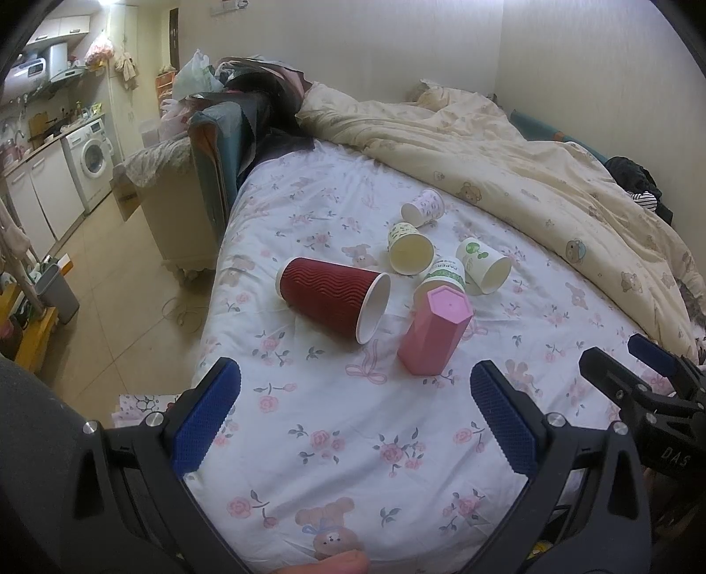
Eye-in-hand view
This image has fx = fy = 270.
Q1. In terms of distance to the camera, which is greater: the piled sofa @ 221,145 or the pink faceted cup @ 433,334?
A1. The more distant is the piled sofa.

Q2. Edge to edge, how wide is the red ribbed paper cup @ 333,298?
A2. It measures about 8 cm.

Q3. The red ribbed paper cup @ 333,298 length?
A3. 14 cm, roughly.

